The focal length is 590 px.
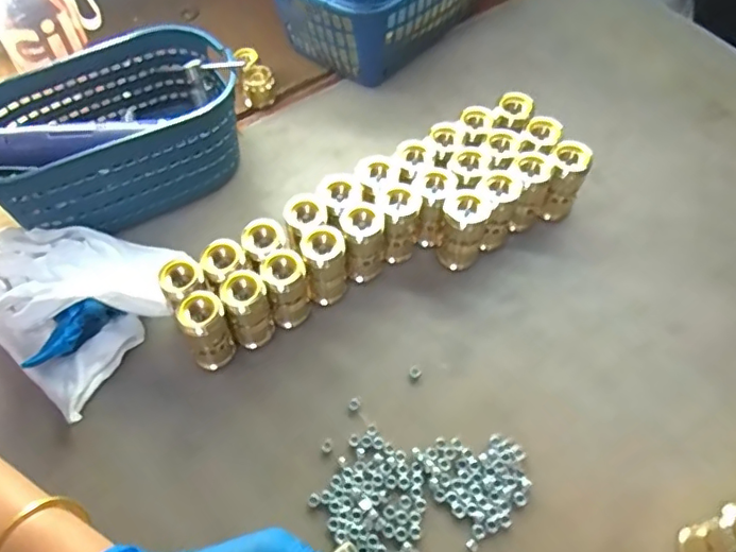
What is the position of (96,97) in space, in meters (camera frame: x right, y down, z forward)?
(-0.255, -0.168, 0.534)

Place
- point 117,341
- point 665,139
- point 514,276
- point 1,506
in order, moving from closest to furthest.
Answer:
point 1,506
point 117,341
point 514,276
point 665,139

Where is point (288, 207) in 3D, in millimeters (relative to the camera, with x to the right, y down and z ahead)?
(-61, -51, 441)

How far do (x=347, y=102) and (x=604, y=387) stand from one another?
0.350 meters

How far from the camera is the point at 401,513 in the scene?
0.374m

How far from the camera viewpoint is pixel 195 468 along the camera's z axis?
0.395 meters

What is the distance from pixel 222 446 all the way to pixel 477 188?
0.265 metres

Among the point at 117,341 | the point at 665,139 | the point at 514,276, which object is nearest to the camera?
the point at 117,341

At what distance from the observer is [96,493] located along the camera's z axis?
0.379 m

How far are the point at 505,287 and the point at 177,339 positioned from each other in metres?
0.257

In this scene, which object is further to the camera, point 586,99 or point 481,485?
point 586,99

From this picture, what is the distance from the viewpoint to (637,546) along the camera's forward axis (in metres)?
0.372

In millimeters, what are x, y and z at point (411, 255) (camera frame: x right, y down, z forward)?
(34, -17, 494)

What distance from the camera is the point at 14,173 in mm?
420

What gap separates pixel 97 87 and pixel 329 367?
0.341m

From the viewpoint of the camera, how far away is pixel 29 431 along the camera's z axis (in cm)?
41.4

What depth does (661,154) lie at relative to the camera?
54.8 cm

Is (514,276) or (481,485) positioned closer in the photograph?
(481,485)

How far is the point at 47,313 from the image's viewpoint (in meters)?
0.417

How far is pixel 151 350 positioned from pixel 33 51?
0.304 metres

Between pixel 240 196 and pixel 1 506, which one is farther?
pixel 240 196

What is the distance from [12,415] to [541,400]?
39.0 centimetres

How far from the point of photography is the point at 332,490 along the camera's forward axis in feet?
1.243
